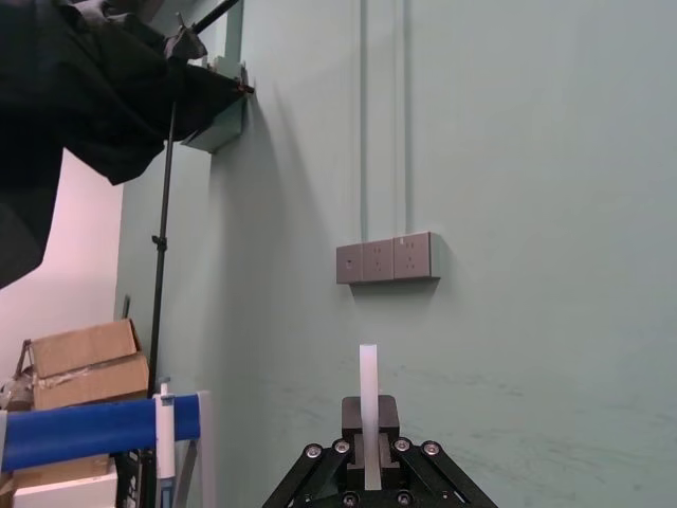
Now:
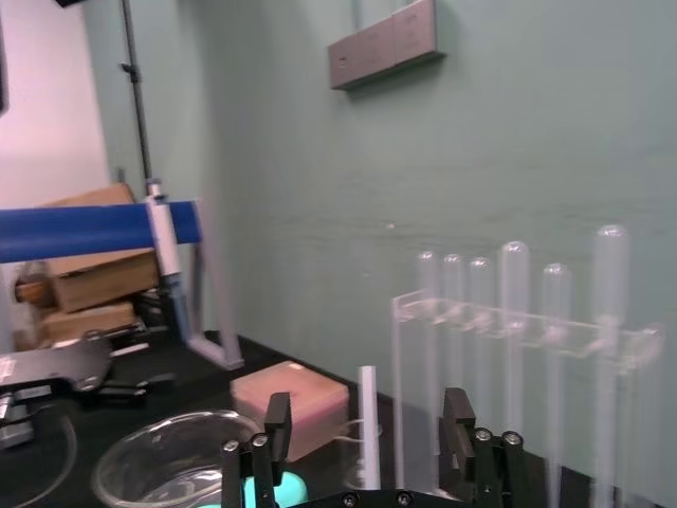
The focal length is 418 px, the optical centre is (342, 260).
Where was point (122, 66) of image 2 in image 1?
[152, 237]
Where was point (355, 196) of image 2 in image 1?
[351, 382]
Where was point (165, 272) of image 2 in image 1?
[159, 475]
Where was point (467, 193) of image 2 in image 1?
[456, 405]
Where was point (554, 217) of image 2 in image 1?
[538, 448]
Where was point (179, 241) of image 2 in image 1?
[177, 439]
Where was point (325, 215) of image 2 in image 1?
[320, 393]
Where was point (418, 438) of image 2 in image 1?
out of view
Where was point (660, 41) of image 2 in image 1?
[618, 314]
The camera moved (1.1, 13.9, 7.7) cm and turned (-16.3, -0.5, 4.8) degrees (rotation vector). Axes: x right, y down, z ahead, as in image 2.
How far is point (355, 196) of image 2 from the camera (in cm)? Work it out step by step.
In image 1: (351, 382)
Lens distortion: small
With the camera's turn undone = (351, 382) rotated by (16.3, 0.5, -4.8) degrees = (359, 259)
Shift in y = 259 − 196 = 63 px
Pixels from centre = 259 − 260 = -1 px
Depth = (focal length × move down − pixels from centre × move ahead) ÷ shift = (418 × 13.9 − (-1) × 7.7) ÷ 63 = (5810.2 − (-7.7)) ÷ 63 = 5817.9 ÷ 63 = 92.3 cm
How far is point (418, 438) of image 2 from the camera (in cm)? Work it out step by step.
In image 1: out of view, so can't triangulate
Estimated depth ≈ 32.7 cm
